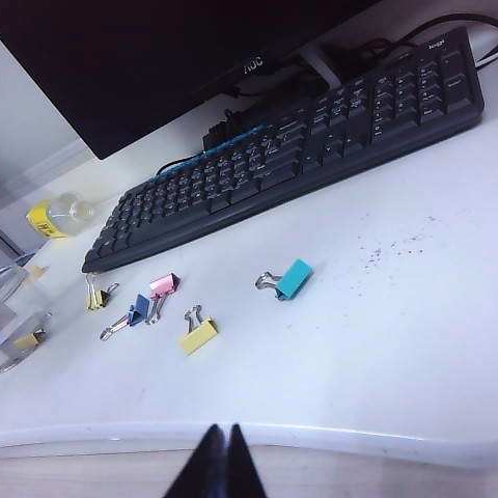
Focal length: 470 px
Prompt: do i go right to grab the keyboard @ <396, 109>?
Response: yes

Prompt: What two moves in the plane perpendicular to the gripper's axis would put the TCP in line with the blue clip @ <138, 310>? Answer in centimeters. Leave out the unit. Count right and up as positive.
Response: [-10.8, -16.9]

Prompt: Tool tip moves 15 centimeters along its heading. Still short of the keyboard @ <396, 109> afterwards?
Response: yes

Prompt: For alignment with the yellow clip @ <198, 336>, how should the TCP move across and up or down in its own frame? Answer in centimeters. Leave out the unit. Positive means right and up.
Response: [-4.5, -13.6]

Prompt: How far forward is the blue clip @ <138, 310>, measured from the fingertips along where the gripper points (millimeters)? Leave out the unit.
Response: 244

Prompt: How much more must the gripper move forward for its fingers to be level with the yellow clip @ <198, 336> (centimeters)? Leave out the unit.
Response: 17.6

